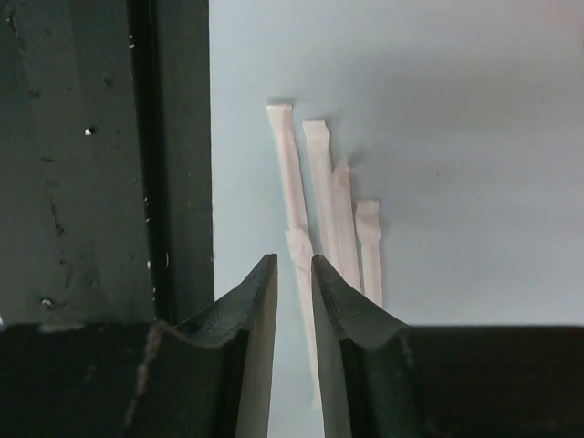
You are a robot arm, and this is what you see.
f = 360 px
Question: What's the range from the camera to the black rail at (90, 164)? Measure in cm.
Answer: 21

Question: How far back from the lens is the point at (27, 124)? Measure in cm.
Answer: 21

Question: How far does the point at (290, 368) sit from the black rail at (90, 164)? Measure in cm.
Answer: 19

